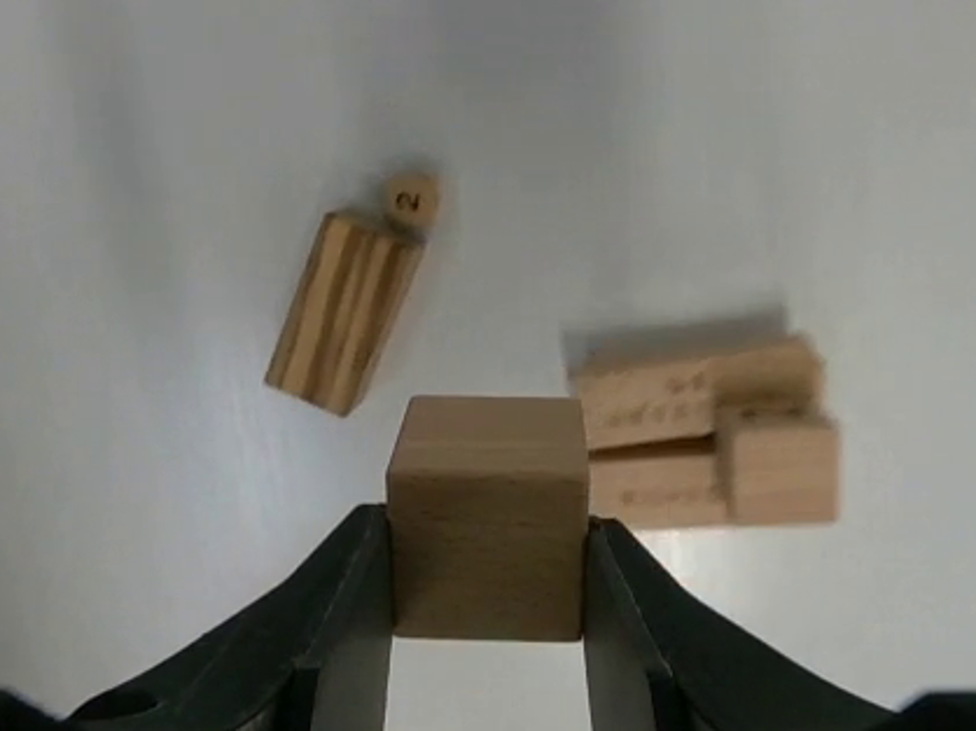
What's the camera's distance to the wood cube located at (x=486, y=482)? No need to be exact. 13 cm.
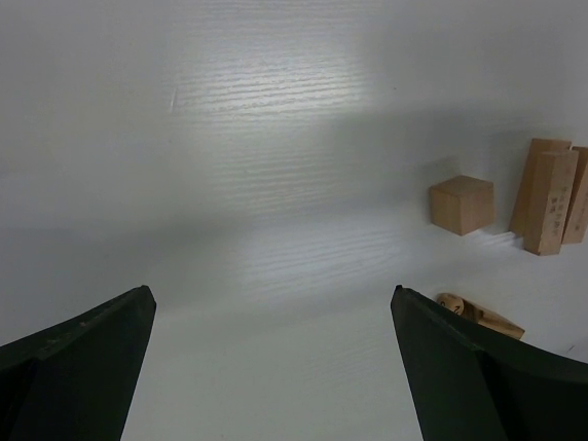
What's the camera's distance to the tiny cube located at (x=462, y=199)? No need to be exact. 26 cm.
